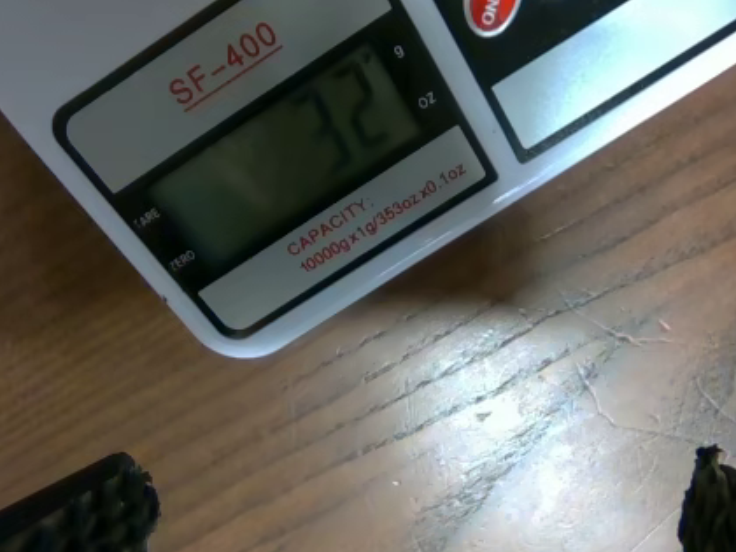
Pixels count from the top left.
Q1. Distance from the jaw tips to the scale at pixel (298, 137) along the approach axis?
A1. 43 mm

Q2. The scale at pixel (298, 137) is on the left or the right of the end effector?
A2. left

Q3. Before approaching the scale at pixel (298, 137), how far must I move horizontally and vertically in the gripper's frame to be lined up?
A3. 24 mm to the left, 51 mm up

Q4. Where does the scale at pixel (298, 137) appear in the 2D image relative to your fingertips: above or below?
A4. above

